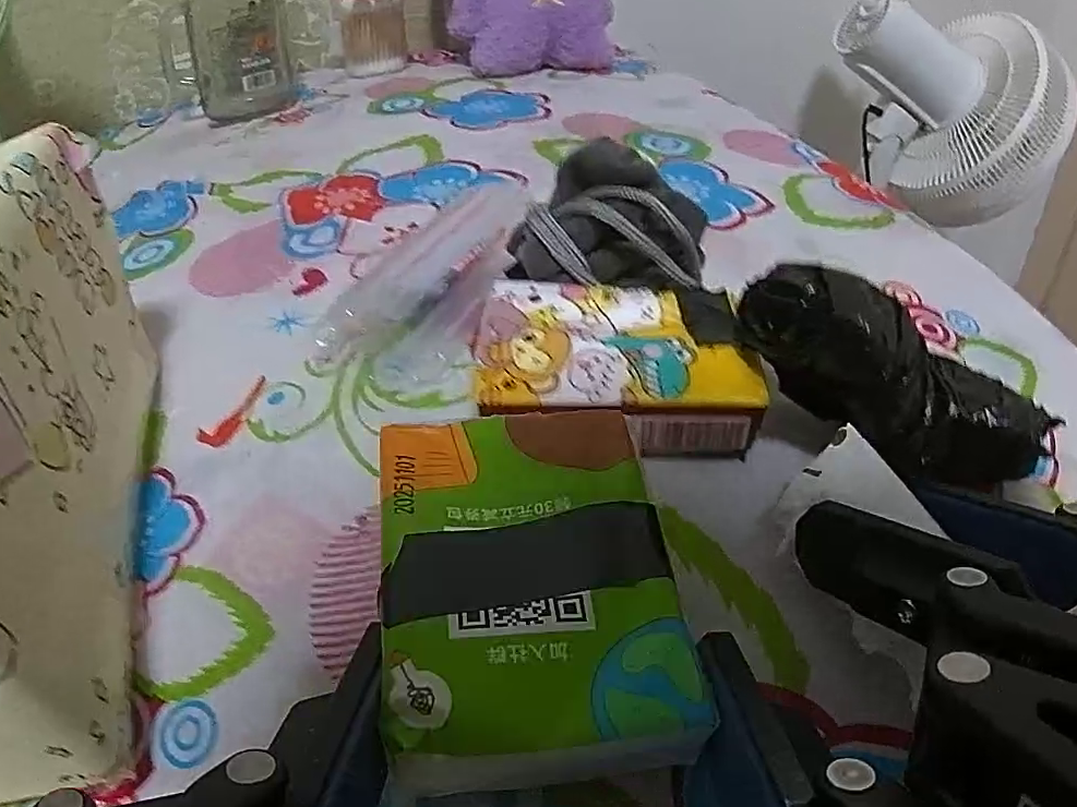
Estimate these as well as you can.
[request] Can you tell whether the green tissue pack at (535, 638) is broader than 10cm? True or false?
[reply] False.
[request] Between the yellow cartoon tissue box at (552, 348) and the green tissue pack at (535, 638), what's closest to the camera?
[reply] The green tissue pack.
